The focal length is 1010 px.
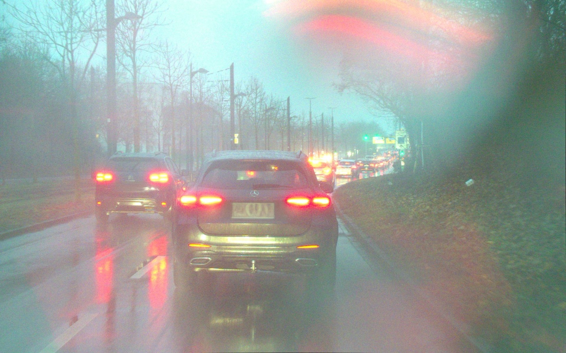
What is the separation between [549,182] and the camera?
51.9ft

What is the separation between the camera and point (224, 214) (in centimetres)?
1051

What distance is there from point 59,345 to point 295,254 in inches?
120

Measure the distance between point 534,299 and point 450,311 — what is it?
2.53 ft

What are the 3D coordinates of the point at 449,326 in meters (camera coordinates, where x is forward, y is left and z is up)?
(9.14, -1.53, -1.38)

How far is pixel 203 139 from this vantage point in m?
10.5

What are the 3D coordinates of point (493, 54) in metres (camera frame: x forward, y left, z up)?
(35.03, -7.38, 4.09)

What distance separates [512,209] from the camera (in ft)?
52.8

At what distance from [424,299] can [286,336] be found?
1458mm

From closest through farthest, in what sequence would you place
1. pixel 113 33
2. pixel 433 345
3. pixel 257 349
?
pixel 433 345 → pixel 257 349 → pixel 113 33

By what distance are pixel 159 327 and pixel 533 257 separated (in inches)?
174

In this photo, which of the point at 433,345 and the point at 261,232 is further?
the point at 261,232

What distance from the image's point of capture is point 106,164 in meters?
22.6

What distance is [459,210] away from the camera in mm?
19452

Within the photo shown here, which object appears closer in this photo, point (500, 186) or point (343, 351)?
point (343, 351)

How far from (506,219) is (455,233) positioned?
0.93 m

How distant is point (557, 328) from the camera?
7.72 metres

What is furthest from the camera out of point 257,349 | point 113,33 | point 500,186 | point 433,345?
point 113,33

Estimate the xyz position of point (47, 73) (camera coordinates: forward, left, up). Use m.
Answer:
(60.86, 14.06, 5.93)

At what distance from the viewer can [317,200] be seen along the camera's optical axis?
414 inches

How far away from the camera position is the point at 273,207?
10509 millimetres

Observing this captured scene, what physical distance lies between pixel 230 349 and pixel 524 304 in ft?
10.4

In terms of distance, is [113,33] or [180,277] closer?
[180,277]
